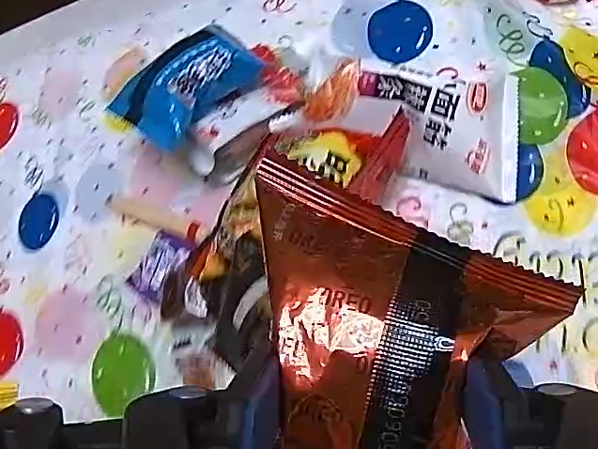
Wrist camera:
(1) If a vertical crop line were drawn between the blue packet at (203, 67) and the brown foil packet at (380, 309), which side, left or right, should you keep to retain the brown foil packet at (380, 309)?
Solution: Right.
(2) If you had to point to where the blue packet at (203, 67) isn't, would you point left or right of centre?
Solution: Right.
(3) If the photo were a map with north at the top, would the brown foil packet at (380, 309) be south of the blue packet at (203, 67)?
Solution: Yes.
